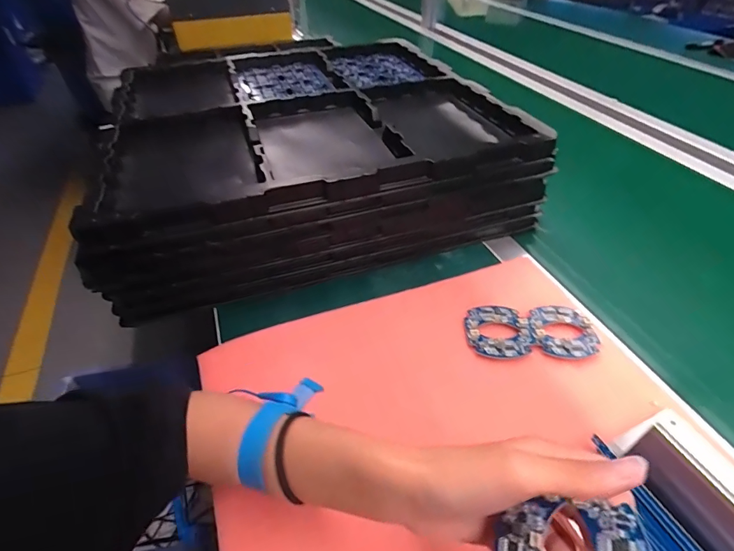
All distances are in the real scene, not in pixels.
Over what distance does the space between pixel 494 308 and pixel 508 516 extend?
241 millimetres

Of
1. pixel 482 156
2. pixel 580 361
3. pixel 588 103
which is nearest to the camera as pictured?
pixel 580 361

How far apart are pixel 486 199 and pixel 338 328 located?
24.6 centimetres

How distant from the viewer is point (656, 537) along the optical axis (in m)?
0.27

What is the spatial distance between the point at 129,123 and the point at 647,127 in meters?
1.05

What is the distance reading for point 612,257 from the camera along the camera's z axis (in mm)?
1097

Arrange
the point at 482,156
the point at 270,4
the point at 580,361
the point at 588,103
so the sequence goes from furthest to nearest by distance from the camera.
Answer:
1. the point at 270,4
2. the point at 588,103
3. the point at 482,156
4. the point at 580,361

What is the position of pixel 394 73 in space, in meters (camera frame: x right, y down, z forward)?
(0.047, -0.353, 0.704)

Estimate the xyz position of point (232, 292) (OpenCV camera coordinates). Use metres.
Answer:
(-0.151, 0.019, 0.455)

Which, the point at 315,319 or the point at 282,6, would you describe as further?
the point at 282,6

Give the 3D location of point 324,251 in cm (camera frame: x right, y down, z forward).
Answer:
(-4.9, -2.7, 46.3)

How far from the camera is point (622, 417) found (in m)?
0.36

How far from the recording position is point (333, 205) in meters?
0.43

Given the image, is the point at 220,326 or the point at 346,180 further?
the point at 220,326

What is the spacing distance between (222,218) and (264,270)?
0.08m

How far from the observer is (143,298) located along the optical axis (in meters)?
0.42

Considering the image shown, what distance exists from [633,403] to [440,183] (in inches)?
11.20

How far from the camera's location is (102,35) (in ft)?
4.86

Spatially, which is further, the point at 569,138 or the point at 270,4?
the point at 270,4

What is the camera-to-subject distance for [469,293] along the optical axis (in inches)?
17.45

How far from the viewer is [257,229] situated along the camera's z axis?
41.5 centimetres

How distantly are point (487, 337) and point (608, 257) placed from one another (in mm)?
892

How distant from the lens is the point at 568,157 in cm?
103.4
